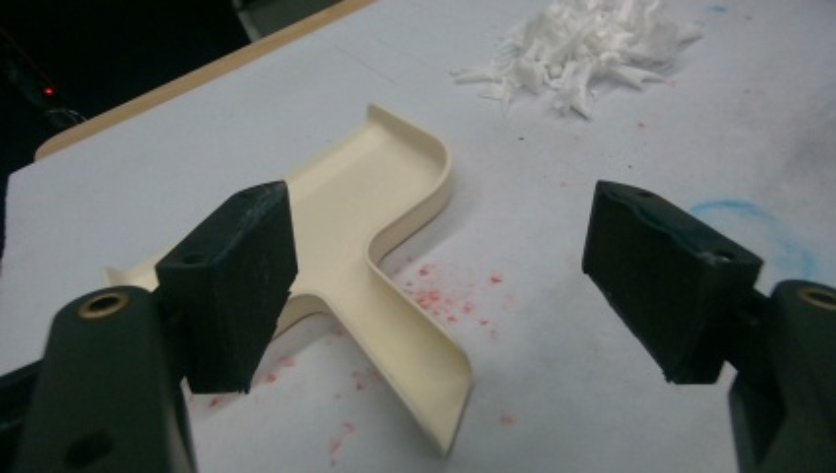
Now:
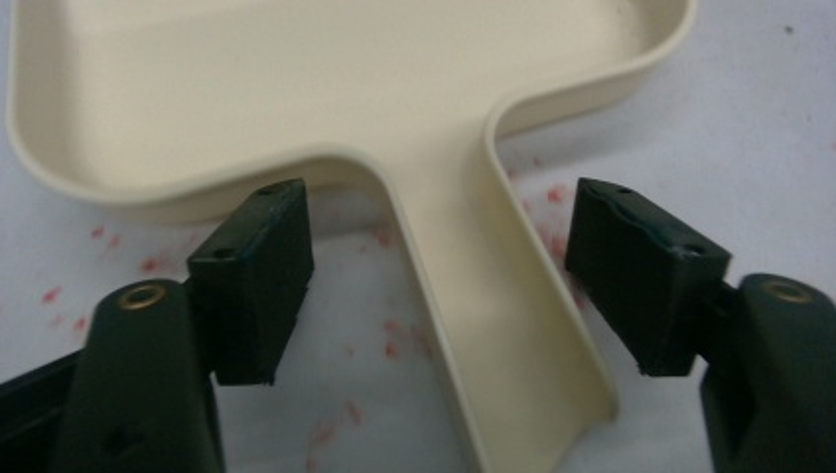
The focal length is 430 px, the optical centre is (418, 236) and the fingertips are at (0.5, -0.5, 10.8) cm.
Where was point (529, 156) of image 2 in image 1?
[404, 258]
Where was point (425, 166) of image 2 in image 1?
[346, 286]
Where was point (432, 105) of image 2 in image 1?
[343, 254]
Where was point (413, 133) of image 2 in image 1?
[336, 272]
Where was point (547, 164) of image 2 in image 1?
[415, 258]
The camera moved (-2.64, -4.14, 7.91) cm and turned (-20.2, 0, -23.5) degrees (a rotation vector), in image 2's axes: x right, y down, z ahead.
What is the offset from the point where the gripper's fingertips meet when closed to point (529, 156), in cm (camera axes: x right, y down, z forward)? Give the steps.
Match in image 1: (404, 258)
Lens distortion: small
Without the rotation = (404, 258) rotated by (20.2, 0, 23.5) degrees = (427, 99)
Parallax in x = 427 − 529 = -102 px
Pixels from centre = 427 − 418 = 9 px
Depth = (focal length × move right − pixels from centre × move ahead) / parallax = (430 × (-2.64) − 9 × 7.91) / (-102) = (-1135.2 − 71.19) / (-102) = -1206.39 / (-102) = 11.8 cm
Right of the camera = (x − centre x) × depth / focal length = (529 − 418) × 11.8 / 430 = 3.0 cm
Down from the camera = (y − centre y) × depth / focal length = (156 − 236) × 11.8 / 430 = -2.2 cm
From the fingertips = (right, down, depth) − fingertips = (3.0, -2.2, 11.8) − (0.5, -0.5, 10.8) = (2.5, -1.7, 1.0) cm
If I closed now, would that point be between the fingertips? no
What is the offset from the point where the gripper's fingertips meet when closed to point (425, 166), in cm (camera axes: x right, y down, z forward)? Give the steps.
Match in image 1: (346, 286)
Lens distortion: small
Without the rotation = (346, 286) rotated by (20.2, 0, 23.5) degrees = (361, 102)
Parallax in x = 361 − 425 = -64 px
Pixels from centre = 361 − 418 = -57 px
Depth = (focal length × move right − pixels from centre × move ahead) / parallax = (430 × (-2.64) − (-57) × 7.91) / (-64) = (-1135.2 − (-450.87)) / (-64) = -684.33 / (-64) = 10.7 cm
Right of the camera = (x − centre x) × depth / focal length = (425 − 418) × 10.7 / 430 = 0.2 cm
Down from the camera = (y − centre y) × depth / focal length = (166 − 236) × 10.7 / 430 = -1.7 cm
From the fingertips = (right, down, depth) − fingertips = (0.2, -1.7, 10.7) − (0.5, -0.5, 10.8) = (-0.3, -1.2, -0.1) cm
If I closed now, would that point be between the fingertips? maybe
